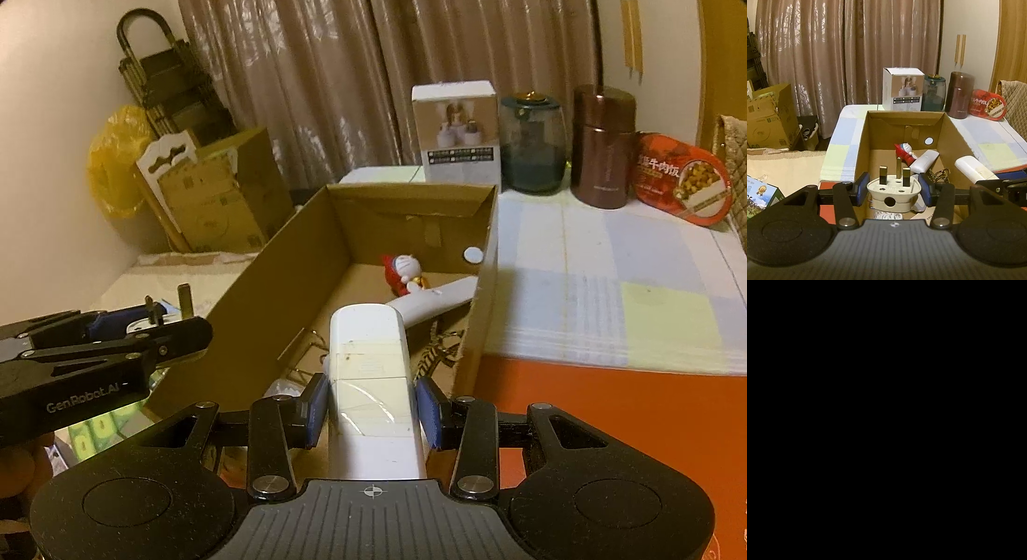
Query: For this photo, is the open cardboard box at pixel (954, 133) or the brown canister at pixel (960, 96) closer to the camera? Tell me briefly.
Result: Should be the open cardboard box.
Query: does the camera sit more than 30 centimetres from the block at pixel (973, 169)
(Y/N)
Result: N
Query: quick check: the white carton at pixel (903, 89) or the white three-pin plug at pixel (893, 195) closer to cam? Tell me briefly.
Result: That's the white three-pin plug.
